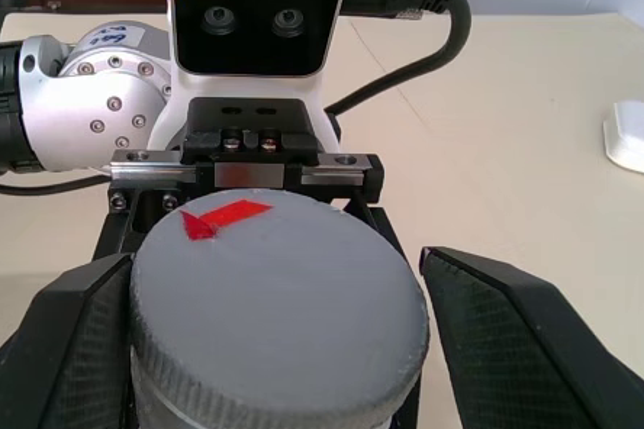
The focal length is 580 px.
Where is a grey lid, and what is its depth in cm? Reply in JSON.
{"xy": [280, 326], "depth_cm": 8.5}
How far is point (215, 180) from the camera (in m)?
0.147
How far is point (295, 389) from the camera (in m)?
0.077
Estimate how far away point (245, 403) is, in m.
0.075
